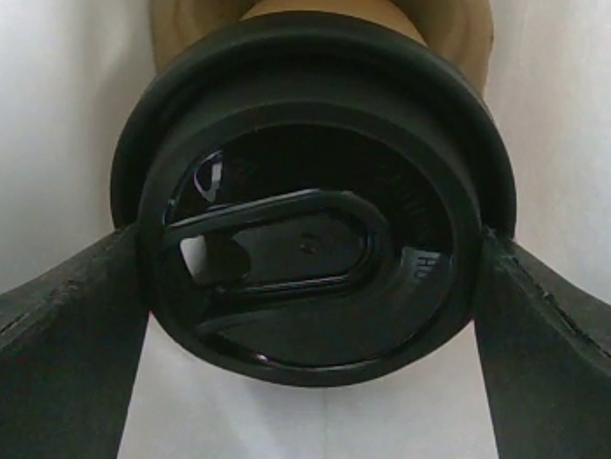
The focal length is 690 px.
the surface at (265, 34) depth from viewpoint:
130 millimetres
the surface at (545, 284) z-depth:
108 millimetres
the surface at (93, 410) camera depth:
119 millimetres
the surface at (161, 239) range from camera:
136 millimetres
